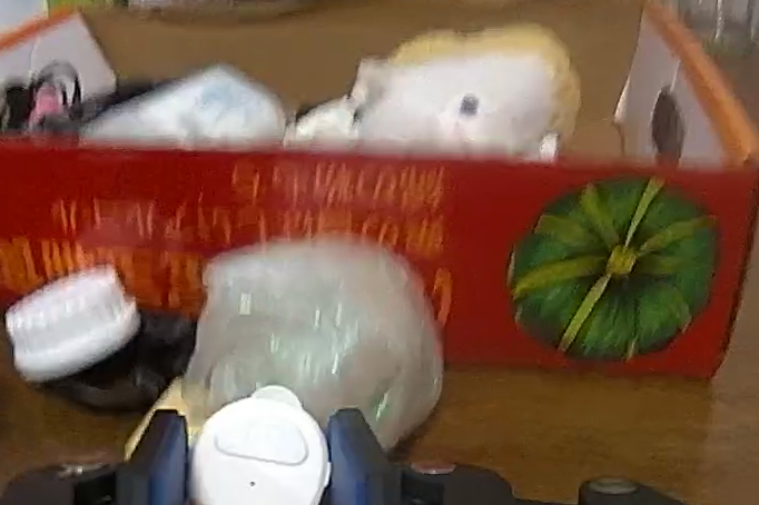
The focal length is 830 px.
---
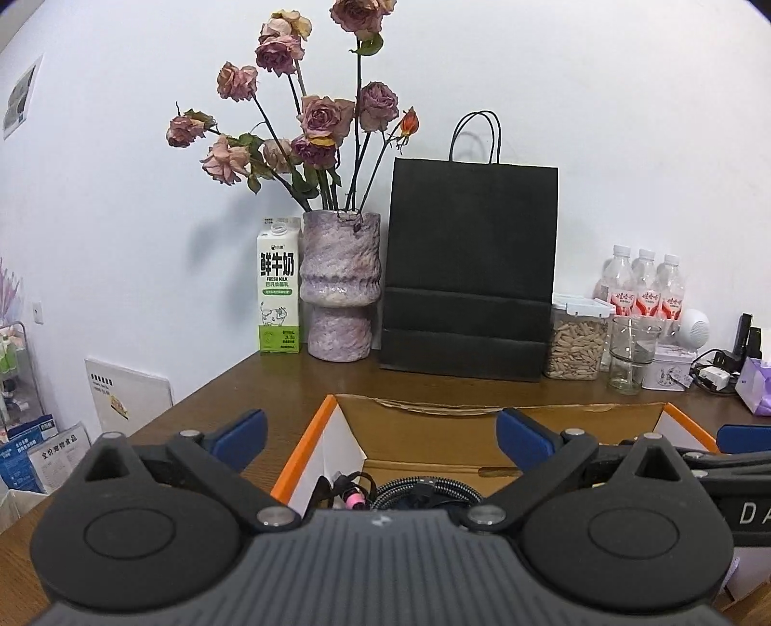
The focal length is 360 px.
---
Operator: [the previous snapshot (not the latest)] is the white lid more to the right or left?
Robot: Left.
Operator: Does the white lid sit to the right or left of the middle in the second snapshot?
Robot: Right.
